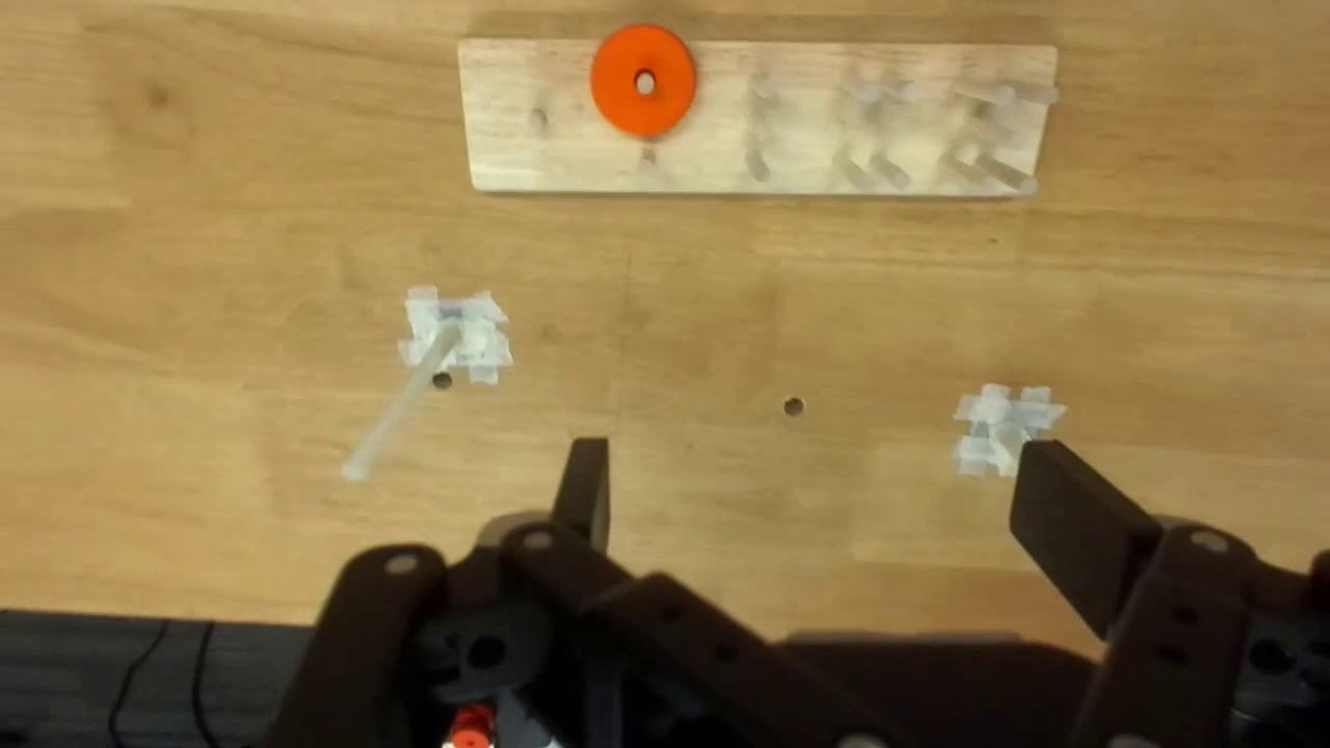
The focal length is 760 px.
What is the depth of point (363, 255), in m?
0.313
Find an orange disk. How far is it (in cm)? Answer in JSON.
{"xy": [617, 98], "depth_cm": 27.0}
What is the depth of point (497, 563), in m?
0.113
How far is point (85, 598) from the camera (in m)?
0.390
